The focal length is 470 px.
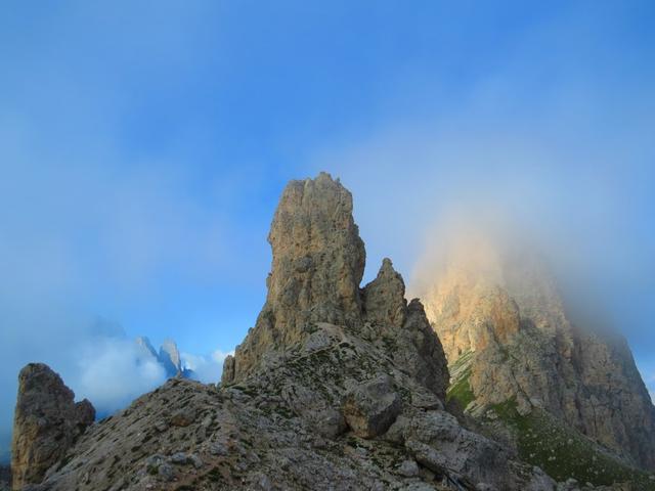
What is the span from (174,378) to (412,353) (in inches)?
1315

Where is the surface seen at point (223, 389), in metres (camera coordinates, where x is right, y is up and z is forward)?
(-9.94, -13.75, 45.28)

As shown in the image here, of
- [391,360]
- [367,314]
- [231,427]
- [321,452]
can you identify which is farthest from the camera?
[367,314]

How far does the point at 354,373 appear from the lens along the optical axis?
50.9 meters

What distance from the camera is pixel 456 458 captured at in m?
37.2

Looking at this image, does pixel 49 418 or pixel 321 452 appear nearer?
pixel 321 452

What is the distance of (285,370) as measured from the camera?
157 ft

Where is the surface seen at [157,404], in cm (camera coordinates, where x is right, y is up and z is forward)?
(-1367, -1276, 3797)

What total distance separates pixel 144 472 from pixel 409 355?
145ft

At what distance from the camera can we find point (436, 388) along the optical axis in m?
67.2

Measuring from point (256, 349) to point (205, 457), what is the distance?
5152 cm

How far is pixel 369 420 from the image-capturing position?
40406mm

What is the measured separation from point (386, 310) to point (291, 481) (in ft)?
149

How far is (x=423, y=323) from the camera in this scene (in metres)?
72.5

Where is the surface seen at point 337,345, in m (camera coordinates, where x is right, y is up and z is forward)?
(1.15, -11.80, 55.97)

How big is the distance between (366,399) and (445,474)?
28.5 feet

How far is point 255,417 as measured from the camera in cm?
3653

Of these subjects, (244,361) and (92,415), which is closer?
(92,415)

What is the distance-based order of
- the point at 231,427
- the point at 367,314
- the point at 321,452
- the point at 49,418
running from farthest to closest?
the point at 367,314
the point at 49,418
the point at 321,452
the point at 231,427

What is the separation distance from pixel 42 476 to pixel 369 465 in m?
27.6

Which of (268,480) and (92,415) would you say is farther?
(92,415)

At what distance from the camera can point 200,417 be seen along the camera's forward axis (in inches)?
1251

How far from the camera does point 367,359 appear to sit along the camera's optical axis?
5431cm
